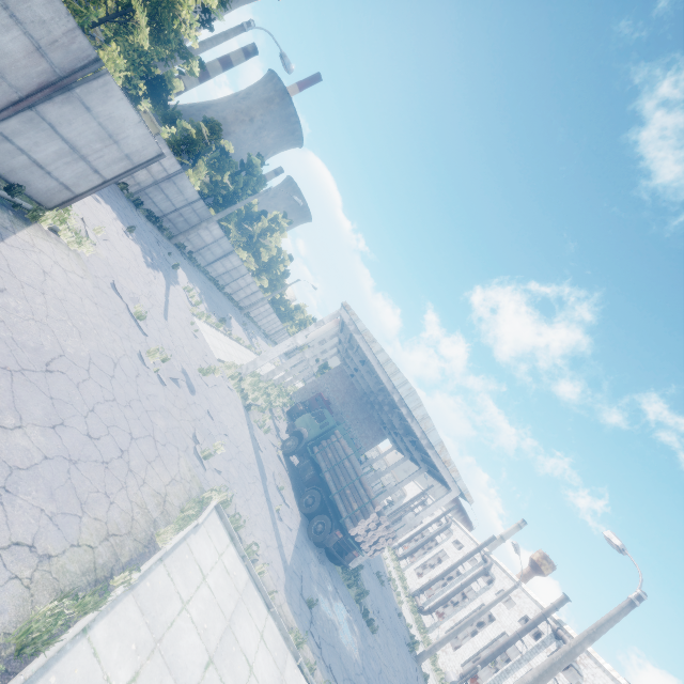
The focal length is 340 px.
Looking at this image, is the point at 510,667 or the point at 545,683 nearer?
the point at 545,683

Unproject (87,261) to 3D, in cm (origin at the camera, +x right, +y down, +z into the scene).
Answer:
(-790, -250, 1060)

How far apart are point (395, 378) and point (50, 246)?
17.1 metres

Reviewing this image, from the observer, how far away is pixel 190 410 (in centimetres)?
1155

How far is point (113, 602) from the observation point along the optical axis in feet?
16.4

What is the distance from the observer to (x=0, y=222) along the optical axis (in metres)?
7.59

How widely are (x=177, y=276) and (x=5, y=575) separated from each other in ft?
66.2

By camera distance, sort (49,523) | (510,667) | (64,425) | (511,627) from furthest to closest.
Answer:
(511,627) > (510,667) > (64,425) > (49,523)

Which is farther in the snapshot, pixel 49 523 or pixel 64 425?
pixel 64 425

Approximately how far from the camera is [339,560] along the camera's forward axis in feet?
54.9

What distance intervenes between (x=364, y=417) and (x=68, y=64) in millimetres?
38146

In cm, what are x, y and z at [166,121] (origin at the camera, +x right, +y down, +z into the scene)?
(-1283, -1610, 2495)

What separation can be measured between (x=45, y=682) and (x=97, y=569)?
1432 millimetres

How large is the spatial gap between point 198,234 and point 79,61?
22.3 m

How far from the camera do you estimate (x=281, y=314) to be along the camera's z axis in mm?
68562

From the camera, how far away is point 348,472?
1758 centimetres

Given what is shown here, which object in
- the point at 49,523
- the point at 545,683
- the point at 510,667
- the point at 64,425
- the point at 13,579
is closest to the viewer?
the point at 13,579

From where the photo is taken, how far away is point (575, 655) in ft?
30.8

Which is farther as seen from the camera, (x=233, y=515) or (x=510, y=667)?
(x=510, y=667)

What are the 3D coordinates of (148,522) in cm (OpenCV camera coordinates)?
(-374, 347, 660)

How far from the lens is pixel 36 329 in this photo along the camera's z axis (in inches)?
265

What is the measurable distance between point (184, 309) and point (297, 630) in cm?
1511

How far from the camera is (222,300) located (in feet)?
116
